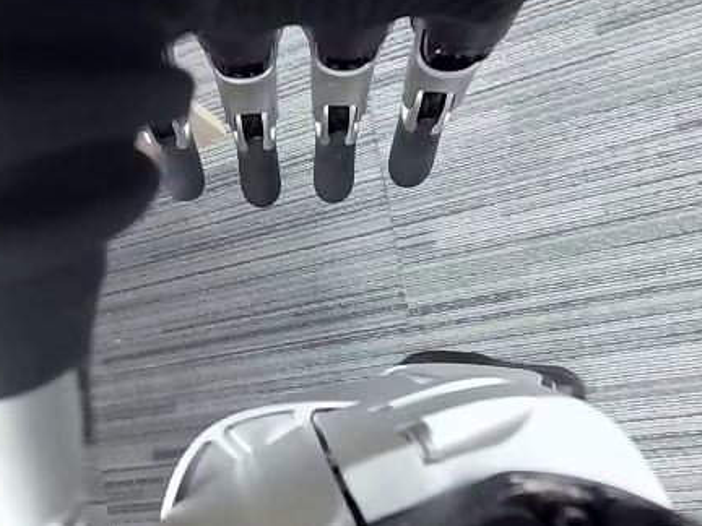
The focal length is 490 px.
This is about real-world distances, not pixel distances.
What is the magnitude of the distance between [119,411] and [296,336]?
305mm

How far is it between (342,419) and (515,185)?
1.715 ft

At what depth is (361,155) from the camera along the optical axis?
25.12 inches

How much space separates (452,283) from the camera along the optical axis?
601mm

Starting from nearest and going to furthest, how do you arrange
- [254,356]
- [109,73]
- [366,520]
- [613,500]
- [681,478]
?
[109,73]
[366,520]
[613,500]
[681,478]
[254,356]

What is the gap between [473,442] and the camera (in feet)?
0.50

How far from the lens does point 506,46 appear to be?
2.006 feet

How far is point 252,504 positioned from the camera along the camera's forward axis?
0.09 metres

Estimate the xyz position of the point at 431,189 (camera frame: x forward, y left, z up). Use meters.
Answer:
(0.615, -0.092, 0.086)

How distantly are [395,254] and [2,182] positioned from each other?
1.904 feet

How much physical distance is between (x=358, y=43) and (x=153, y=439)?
0.69 metres

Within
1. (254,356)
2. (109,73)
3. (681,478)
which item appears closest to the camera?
(109,73)

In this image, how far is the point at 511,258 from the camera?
0.59m

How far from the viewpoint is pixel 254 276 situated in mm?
657

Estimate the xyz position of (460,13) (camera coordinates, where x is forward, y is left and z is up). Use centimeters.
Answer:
(8.2, -1.6, 3.8)

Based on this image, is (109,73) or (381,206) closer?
(109,73)

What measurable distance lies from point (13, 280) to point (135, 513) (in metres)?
0.76

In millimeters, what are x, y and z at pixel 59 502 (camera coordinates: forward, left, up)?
(77, 51, -42)

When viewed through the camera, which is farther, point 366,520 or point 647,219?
point 647,219

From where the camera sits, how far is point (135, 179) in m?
0.06

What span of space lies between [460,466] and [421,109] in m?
0.10

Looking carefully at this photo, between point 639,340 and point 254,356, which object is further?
point 254,356

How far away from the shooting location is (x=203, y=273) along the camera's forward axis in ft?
2.21
